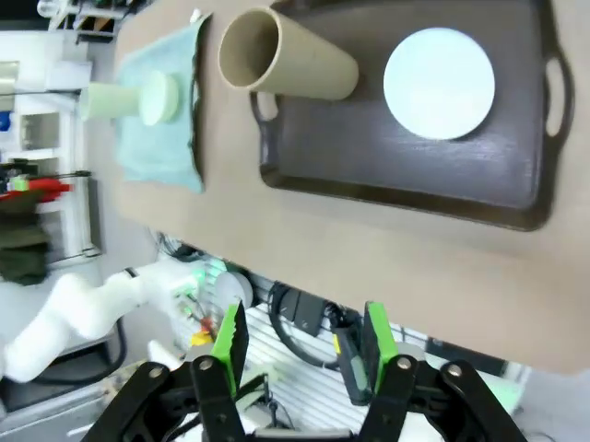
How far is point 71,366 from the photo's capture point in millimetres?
3470

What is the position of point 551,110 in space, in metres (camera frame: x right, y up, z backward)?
(0.263, 0.120, -0.259)

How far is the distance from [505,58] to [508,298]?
268 mm

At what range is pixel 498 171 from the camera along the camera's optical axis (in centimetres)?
31.1

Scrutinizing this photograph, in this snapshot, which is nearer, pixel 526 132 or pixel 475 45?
pixel 475 45

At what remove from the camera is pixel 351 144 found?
0.417m

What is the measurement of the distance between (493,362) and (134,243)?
3.027 meters

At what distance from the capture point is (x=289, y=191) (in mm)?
498

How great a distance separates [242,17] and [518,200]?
341mm

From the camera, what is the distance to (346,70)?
0.361 m

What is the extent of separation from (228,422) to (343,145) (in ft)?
1.267

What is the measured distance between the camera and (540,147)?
0.907 ft

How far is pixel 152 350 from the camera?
3.880 feet

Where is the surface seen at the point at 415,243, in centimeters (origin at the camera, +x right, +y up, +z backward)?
(14.5, -2.0, -39.1)

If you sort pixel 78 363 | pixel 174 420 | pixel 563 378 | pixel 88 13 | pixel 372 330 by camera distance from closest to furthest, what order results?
pixel 174 420 → pixel 372 330 → pixel 563 378 → pixel 88 13 → pixel 78 363

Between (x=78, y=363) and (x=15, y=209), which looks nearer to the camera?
(x=15, y=209)

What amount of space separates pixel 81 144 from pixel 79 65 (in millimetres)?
972

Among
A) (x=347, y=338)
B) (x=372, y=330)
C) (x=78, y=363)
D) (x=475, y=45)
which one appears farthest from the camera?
(x=78, y=363)

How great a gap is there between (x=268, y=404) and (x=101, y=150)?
10.816 ft

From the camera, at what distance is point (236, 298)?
0.758 m

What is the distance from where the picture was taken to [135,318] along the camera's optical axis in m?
3.191

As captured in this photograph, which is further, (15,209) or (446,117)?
(15,209)

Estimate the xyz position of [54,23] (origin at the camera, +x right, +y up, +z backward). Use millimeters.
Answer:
(-2195, 1855, -2054)
